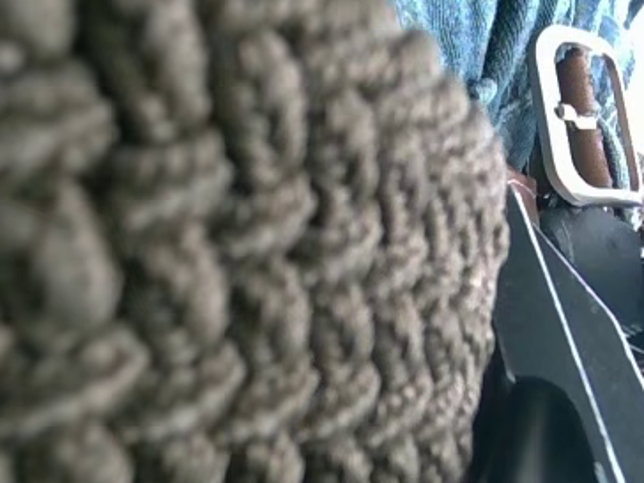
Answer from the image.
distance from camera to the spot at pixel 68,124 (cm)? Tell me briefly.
Close to 4.0 cm.

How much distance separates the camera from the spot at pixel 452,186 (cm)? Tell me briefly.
About 6.0 cm.

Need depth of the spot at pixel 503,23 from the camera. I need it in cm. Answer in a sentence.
It's 13.0 cm away.

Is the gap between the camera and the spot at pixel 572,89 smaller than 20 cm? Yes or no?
Yes.

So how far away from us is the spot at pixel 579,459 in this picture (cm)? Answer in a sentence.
The spot at pixel 579,459 sits about 6.3 cm away.

